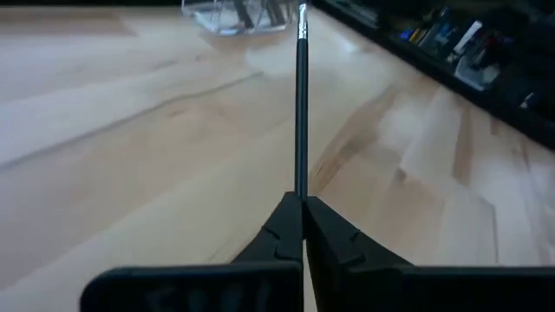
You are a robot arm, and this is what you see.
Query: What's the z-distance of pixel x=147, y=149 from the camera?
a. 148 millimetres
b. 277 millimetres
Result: a
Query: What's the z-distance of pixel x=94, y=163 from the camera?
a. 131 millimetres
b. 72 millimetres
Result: a
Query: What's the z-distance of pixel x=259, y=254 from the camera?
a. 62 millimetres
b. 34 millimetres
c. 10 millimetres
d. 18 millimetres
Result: a
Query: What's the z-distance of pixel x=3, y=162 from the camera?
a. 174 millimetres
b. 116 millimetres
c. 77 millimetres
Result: b
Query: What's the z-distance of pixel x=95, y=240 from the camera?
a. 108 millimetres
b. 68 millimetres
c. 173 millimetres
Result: a
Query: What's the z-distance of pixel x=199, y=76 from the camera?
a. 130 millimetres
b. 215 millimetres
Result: b
